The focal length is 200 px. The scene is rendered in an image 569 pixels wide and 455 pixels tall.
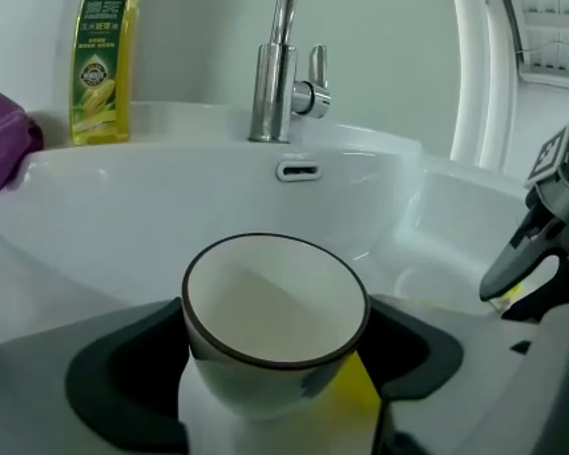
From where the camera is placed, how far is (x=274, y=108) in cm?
18.3

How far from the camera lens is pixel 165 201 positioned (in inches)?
4.81

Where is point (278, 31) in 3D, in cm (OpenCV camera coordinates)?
(-0.2, -20.0, 15.0)

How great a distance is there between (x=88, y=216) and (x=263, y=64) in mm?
203

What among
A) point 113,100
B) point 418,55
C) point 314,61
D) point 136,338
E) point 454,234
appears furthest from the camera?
point 418,55

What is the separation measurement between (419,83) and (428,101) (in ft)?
0.36

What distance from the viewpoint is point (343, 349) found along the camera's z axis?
75 millimetres

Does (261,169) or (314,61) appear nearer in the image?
(261,169)

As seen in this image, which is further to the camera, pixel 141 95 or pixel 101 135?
pixel 141 95

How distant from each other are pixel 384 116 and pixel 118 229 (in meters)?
0.71

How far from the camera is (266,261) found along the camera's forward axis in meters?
0.10

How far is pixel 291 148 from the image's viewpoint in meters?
0.17

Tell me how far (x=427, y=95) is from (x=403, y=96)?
212 mm

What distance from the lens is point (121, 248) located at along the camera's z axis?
0.367 ft

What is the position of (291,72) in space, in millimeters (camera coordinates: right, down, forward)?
(10, -160, 173)

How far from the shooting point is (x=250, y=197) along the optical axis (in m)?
0.16

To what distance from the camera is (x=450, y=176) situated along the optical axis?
11.48 inches

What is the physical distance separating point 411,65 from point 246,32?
2.094ft

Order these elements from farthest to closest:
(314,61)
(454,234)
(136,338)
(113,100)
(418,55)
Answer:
(418,55) > (454,234) > (314,61) > (113,100) > (136,338)

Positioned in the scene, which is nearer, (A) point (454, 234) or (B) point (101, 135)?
(B) point (101, 135)

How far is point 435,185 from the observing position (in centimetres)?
30.5

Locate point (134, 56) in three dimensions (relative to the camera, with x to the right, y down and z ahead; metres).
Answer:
(-0.239, -0.272, 0.204)

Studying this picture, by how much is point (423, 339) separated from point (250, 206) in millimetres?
140
